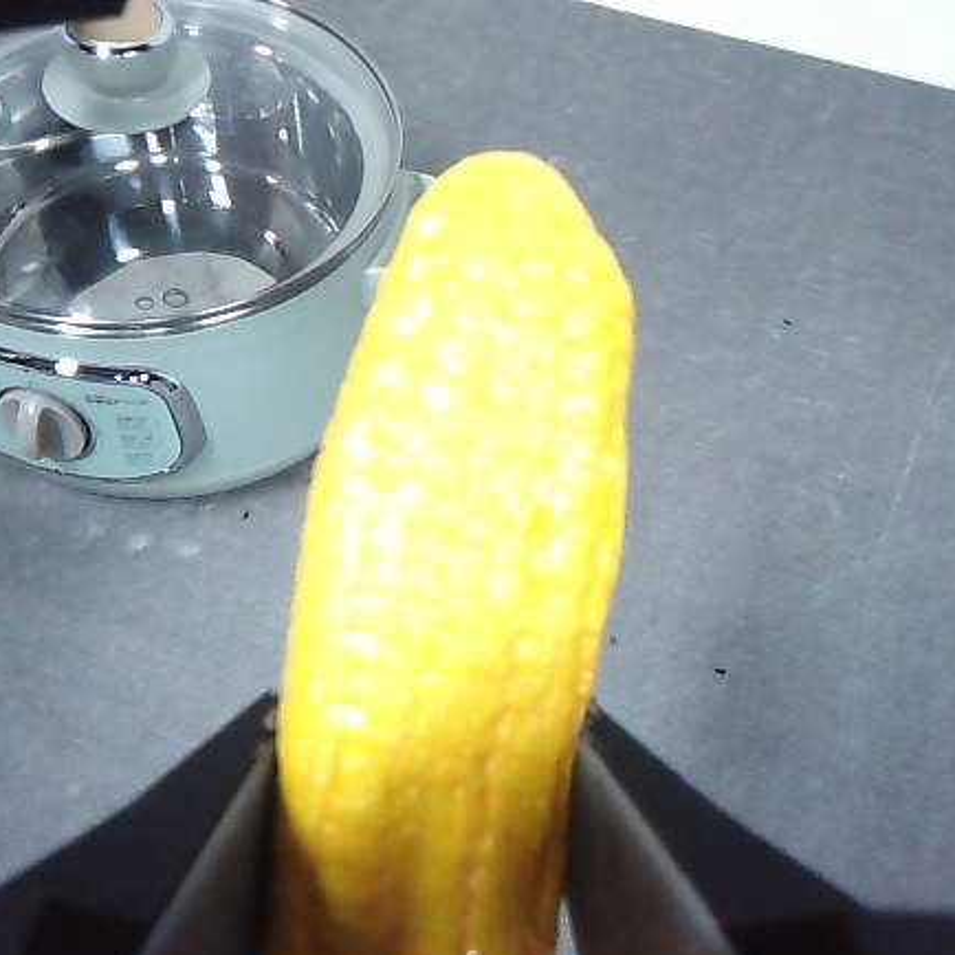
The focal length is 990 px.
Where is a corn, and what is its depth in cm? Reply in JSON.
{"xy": [465, 516], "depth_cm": 10.1}
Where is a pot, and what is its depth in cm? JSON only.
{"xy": [137, 218], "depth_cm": 55.7}
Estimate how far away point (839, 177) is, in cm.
68.5
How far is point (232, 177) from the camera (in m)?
0.548
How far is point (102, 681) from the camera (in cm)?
45.6
